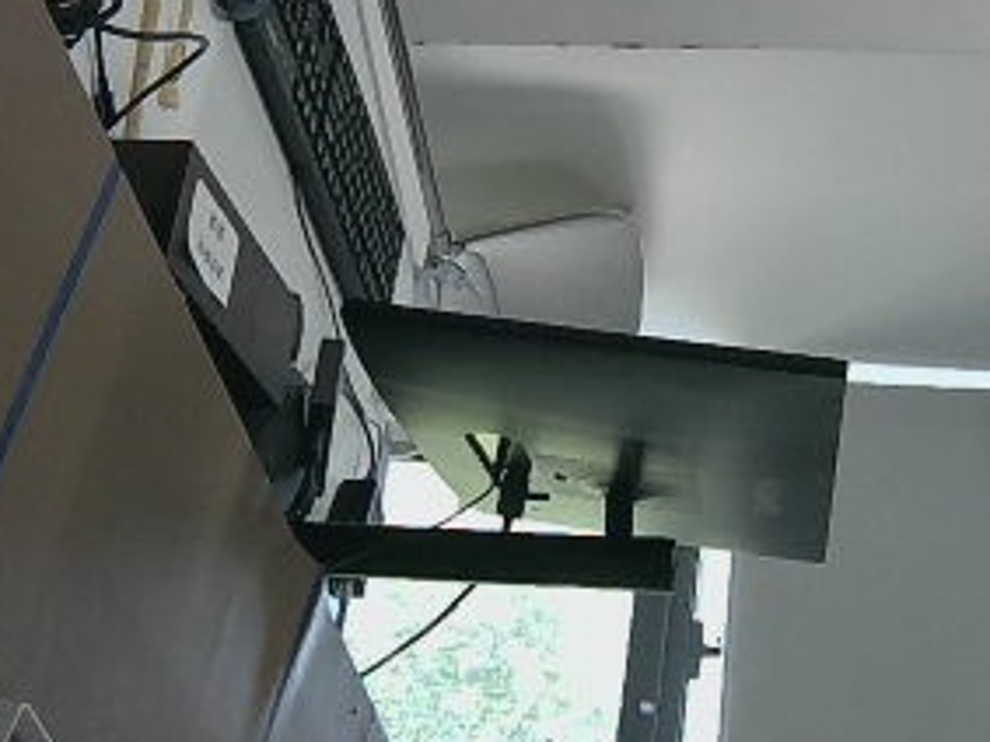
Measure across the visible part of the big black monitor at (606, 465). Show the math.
Real size ≈ 30.9 cm
Edge pixels: (418, 444), (831, 492)
Apparent size = √((831 − 418)² + (492 − 444)²) = 416 px
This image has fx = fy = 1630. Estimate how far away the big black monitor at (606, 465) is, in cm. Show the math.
Distance = focal length × real size / apparent size = 1630 × 30.9 / 416 = 121.1 cm
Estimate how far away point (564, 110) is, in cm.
248.9
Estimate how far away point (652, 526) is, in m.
1.335
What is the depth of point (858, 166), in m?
2.493
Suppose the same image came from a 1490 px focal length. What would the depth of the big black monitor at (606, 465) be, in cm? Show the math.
Distance = focal length × real size / apparent size = 1490 × 30.9 / 416 = 110.7 cm
